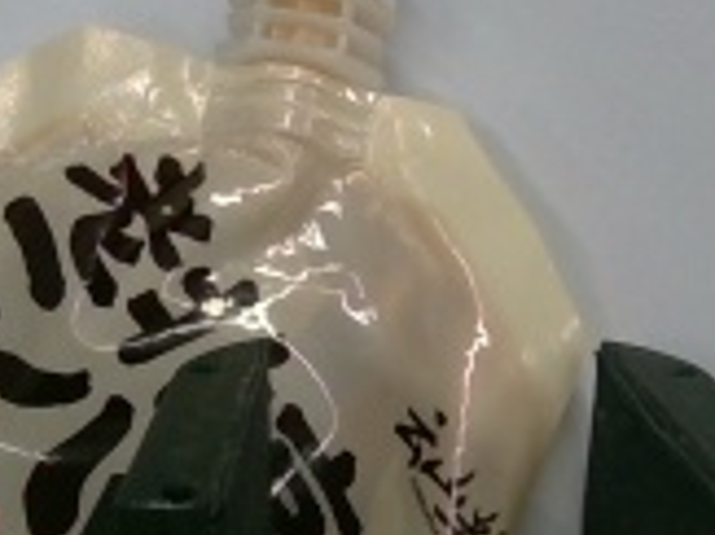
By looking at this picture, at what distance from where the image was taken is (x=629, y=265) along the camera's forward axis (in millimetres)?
121

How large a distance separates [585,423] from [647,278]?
0.020 m

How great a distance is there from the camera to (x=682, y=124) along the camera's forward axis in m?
0.128

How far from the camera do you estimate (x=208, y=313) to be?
11.5 cm

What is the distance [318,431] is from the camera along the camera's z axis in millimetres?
109

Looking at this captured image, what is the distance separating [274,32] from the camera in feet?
0.413

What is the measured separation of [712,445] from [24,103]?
104 mm

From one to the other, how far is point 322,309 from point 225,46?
0.041 meters

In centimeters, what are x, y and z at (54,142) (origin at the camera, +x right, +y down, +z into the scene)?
(-4.0, -1.6, 12.7)

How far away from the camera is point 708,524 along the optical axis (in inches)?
2.71

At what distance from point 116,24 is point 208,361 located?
0.060 m

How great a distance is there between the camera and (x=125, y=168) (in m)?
0.123

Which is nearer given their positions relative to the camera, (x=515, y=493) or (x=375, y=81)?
(x=515, y=493)

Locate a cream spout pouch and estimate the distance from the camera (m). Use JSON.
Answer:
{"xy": [85, 410], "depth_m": 0.107}

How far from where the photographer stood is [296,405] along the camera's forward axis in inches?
4.34

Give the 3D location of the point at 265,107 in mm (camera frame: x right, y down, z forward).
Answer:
(-12, -20, 123)
